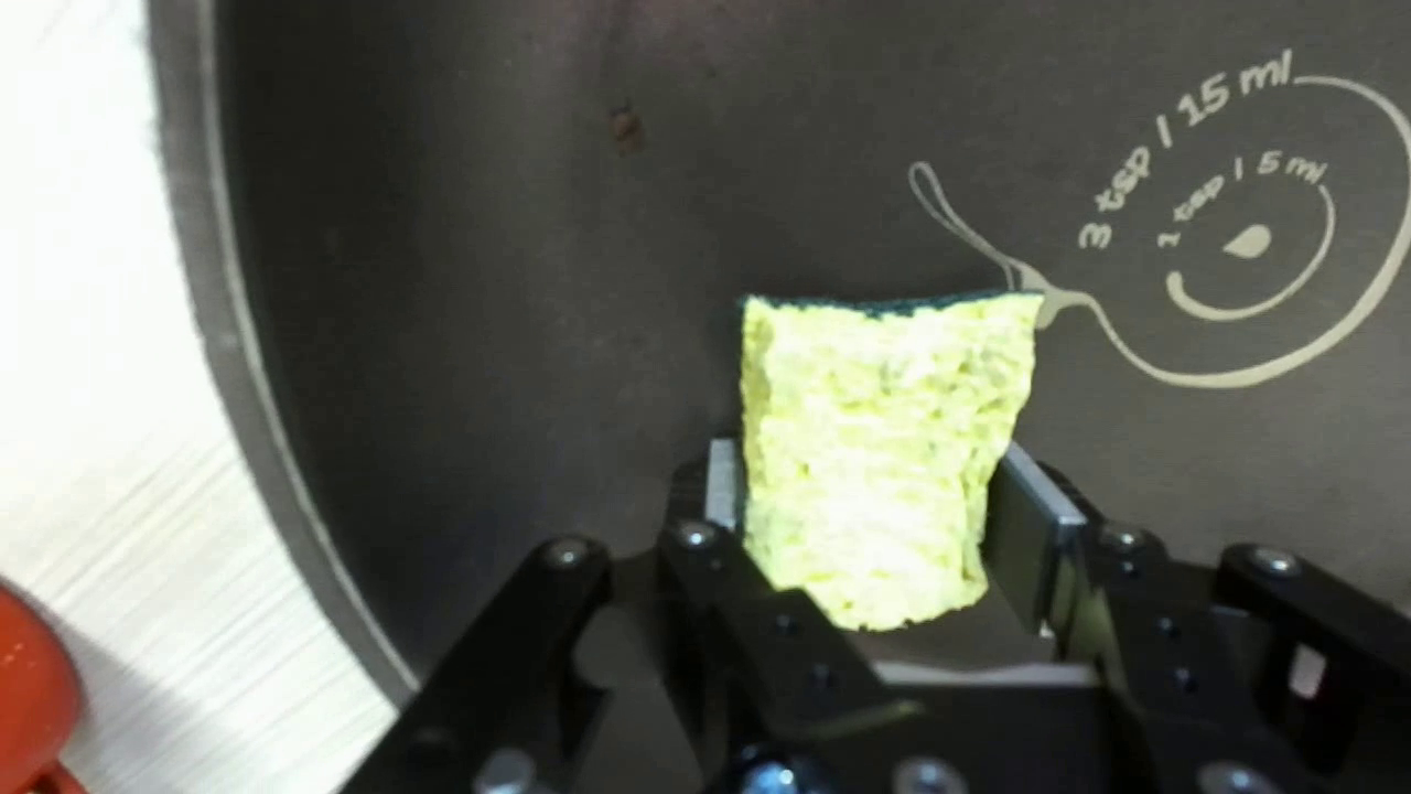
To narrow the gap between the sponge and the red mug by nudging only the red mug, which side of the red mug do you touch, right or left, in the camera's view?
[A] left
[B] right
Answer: [A]
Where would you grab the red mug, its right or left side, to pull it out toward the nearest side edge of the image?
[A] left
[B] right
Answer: [A]
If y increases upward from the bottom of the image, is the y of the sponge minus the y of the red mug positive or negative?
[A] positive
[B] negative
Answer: [A]
